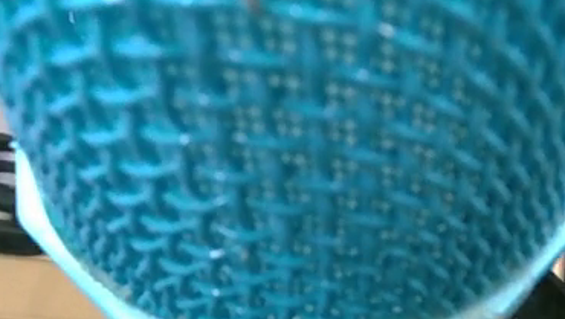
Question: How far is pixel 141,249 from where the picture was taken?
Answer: Depth: 7.4 cm.

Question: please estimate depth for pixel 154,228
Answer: Pixel 154,228 sits about 7.1 cm away.

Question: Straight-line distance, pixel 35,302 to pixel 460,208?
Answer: Around 45.1 cm, point to point.

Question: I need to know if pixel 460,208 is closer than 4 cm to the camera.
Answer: no

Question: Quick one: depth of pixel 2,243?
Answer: Roughly 51.6 cm from the viewpoint.

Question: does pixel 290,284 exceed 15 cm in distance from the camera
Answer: no

